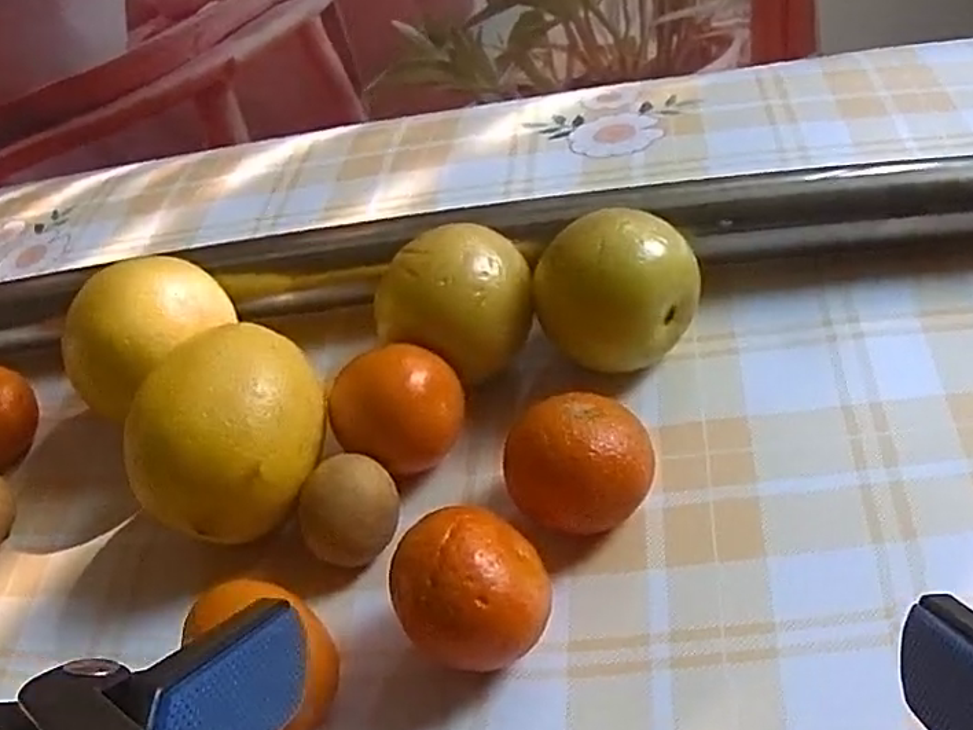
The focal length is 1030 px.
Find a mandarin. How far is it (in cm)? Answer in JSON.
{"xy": [472, 587], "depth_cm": 21.3}
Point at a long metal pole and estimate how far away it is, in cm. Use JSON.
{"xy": [854, 209], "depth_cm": 31.0}
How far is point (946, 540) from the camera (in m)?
0.24
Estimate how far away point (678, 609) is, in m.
0.24
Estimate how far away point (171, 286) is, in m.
0.29
